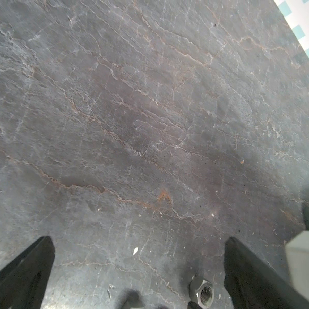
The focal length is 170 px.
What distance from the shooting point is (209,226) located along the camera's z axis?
221 millimetres

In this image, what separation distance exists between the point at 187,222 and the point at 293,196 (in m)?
0.231

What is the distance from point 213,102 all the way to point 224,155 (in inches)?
2.76

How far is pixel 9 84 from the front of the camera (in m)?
0.129

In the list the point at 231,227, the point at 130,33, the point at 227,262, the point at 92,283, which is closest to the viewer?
the point at 227,262

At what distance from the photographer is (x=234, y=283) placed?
87 millimetres

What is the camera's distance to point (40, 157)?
13.6cm

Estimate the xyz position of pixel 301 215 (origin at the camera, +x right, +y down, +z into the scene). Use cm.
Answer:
(24.9, 9.7, 32.8)

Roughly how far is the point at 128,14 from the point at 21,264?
234 mm

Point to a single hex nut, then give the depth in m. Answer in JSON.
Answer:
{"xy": [202, 290], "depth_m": 0.197}

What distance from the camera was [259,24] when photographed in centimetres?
33.4

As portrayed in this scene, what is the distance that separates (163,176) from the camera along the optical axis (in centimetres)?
19.5

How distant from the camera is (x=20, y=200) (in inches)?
4.96

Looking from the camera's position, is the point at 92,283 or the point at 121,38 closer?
the point at 92,283

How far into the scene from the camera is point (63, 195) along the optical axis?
142 mm

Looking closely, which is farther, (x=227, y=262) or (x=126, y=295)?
(x=126, y=295)

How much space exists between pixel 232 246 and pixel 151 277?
0.118 m

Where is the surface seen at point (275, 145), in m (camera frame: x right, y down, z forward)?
(0.201, -0.015, 0.314)
